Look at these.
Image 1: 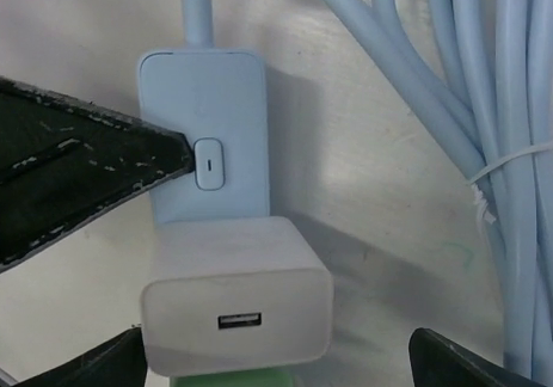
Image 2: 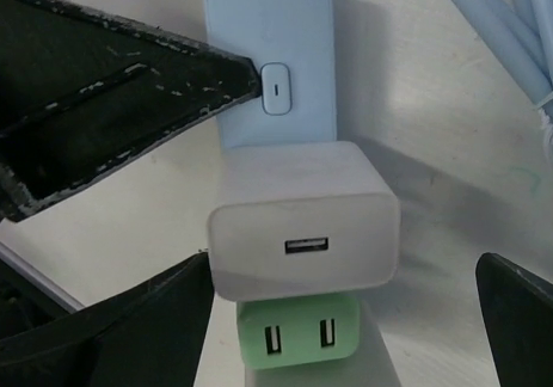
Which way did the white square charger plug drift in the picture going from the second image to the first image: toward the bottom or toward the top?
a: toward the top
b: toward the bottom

b

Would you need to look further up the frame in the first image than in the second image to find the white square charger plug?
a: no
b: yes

a

